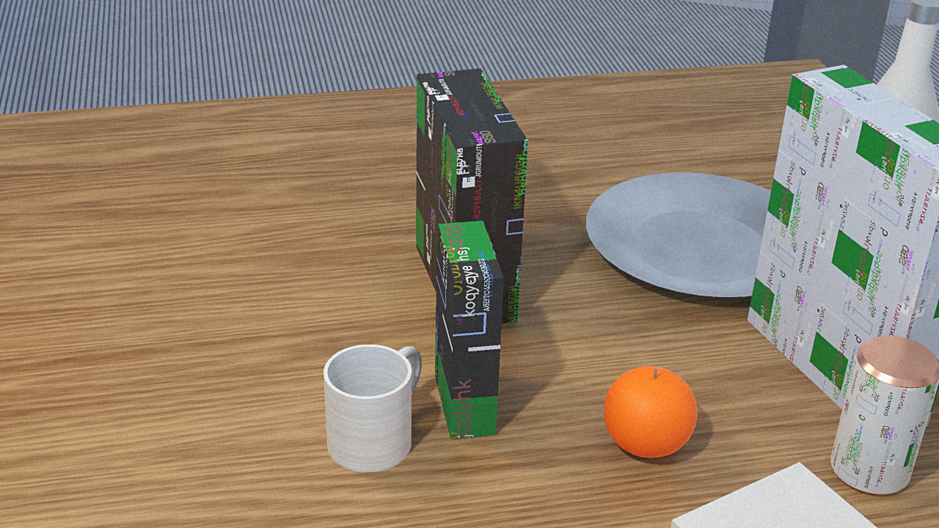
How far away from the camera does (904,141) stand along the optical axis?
100.1cm

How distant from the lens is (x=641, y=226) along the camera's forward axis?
1.39m

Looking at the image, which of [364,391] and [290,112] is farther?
[290,112]

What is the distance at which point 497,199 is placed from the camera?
115.3cm

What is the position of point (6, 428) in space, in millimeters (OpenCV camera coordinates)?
(-399, 142, 1087)

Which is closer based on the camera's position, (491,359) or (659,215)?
(491,359)

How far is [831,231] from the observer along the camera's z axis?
109.9cm

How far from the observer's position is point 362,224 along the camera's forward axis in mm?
1382

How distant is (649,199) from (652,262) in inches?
4.65

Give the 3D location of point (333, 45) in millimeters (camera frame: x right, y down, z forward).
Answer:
(-361, -581, 3343)

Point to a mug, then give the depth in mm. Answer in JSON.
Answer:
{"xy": [373, 419], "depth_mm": 1023}

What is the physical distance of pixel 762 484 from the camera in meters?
0.99

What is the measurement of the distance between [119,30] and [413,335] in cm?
244.7

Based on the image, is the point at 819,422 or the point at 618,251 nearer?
the point at 819,422

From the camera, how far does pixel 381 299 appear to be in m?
1.26

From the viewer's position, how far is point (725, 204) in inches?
55.98

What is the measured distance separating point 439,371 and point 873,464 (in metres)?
0.38

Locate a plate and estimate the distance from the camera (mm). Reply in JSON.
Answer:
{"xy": [683, 231], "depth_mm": 1381}

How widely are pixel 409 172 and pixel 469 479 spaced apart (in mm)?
524
